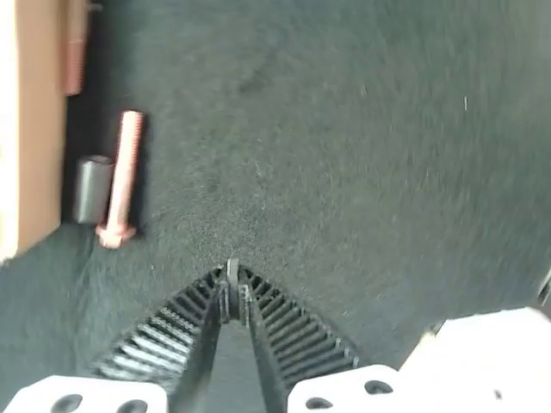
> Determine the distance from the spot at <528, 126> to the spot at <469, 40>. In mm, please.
I'd say 54 mm.
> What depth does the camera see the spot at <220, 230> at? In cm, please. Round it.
Approximately 23 cm.
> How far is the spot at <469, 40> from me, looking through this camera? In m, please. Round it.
It's roughly 0.18 m from the lens.
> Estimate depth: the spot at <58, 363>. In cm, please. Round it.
Roughly 27 cm.
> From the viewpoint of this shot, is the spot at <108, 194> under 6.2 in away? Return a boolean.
false
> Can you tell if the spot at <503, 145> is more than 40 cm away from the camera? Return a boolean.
false
